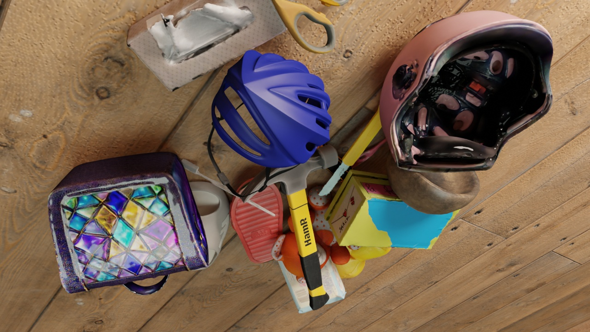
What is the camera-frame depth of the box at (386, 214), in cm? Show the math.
Edge pixels: (326, 211), (458, 211)
True size across the view ~ 24.5 cm
Size in pixels = 458 - 326 = 132 px
Focal length ~ 420 px
Depth = focal length * true size / size in pixels = 420 * 24.5 / 132 = 78.0 cm
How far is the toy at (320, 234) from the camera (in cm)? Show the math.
Edge pixels: (311, 188), (357, 274)
True size across the view ~ 19.4 cm
Size in pixels = sqrt((357 - 311)**2 + (274 - 188)**2) = 98 px
Depth = focal length * true size / size in pixels = 420 * 19.4 / 98 = 83.1 cm
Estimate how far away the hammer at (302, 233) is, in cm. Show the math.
Edge pixels: (318, 147), (318, 309)
True size across the view ~ 28.1 cm
Size in pixels = 309 - 147 = 162 px
Depth = focal length * true size / size in pixels = 420 * 28.1 / 162 = 72.9 cm
